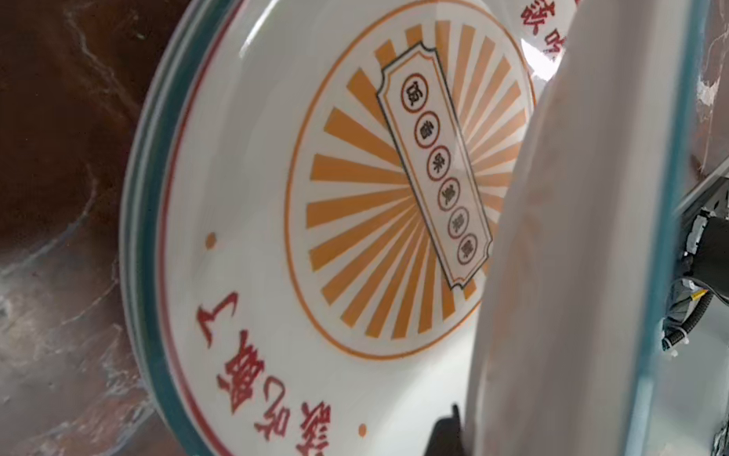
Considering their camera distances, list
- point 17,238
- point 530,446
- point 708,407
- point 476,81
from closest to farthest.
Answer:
point 530,446
point 17,238
point 476,81
point 708,407

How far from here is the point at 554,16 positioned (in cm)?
19.5

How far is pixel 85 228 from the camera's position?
0.468ft

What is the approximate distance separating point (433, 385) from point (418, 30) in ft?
0.39

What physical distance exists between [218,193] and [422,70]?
0.07 metres

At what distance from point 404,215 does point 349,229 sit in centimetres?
2.2

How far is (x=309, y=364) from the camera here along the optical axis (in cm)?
16.6

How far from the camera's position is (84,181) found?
139 millimetres

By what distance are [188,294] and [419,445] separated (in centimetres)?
10.5

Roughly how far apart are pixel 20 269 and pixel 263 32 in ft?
0.23

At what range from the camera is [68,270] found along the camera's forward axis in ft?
0.47

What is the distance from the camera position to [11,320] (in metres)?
0.14

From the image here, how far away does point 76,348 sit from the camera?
150 millimetres

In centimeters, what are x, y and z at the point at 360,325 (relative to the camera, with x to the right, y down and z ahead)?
(0.1, 2.8, 17.7)

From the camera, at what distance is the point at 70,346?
0.490 feet

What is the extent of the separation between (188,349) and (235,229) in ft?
0.09

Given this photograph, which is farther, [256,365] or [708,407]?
[708,407]

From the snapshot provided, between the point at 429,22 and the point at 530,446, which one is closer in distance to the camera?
the point at 530,446

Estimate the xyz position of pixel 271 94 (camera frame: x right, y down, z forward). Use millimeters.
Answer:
(-21, -30, 133)

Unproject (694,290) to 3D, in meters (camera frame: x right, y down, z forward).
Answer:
(0.319, 0.060, 0.469)

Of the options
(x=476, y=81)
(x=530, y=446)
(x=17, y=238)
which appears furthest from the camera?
(x=476, y=81)

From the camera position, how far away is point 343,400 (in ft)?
0.58

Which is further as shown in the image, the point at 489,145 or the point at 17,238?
the point at 489,145
